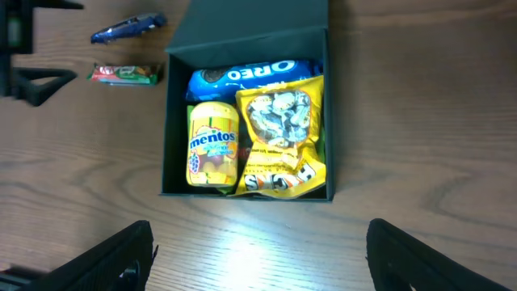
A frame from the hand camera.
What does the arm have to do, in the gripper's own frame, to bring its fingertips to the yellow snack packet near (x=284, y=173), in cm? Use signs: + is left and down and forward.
[-3.0, 7.6, 17.5]
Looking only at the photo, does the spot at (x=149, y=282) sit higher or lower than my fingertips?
Lower.
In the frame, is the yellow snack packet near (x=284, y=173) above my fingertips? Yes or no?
Yes.
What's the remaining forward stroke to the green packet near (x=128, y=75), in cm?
35.4
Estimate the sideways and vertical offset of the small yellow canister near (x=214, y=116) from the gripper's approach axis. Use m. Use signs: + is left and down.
[0.048, 0.022]
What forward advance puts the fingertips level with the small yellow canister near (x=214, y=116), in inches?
8.1
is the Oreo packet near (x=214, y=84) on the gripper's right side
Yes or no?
No.
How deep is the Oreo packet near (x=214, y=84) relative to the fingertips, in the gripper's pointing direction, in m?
0.275
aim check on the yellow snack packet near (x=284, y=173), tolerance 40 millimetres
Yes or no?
No.
